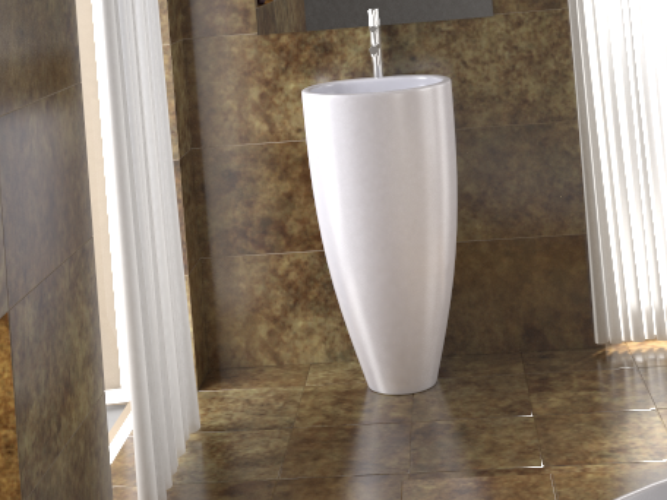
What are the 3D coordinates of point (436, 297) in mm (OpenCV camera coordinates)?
(303, 128, 3922)

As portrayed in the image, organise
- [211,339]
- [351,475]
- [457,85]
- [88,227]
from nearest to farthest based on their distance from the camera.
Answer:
[88,227]
[351,475]
[457,85]
[211,339]

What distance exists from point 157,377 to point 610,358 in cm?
150

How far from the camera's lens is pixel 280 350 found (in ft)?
14.3

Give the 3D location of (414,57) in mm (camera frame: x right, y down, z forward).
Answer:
(264, -602, 4096)

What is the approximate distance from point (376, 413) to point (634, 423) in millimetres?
717

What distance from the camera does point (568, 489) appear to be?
9.90 ft

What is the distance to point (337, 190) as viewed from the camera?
12.5ft

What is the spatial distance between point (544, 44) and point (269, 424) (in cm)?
141

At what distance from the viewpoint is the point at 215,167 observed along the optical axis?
4.23m

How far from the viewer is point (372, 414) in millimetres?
3889

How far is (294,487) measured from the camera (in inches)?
136

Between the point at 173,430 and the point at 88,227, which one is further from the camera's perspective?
the point at 173,430

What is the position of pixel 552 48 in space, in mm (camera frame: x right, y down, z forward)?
(702, -624, 4053)

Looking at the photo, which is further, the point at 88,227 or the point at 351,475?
the point at 351,475

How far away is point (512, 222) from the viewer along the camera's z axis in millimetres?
4198

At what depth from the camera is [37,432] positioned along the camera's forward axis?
2.66 meters

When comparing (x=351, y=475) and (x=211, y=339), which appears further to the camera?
(x=211, y=339)

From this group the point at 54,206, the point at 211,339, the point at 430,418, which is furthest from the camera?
the point at 211,339

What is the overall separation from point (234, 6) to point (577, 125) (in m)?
1.16

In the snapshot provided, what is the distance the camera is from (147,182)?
11.1 ft

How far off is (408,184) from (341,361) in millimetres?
811

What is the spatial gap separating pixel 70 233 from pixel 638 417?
1683 mm
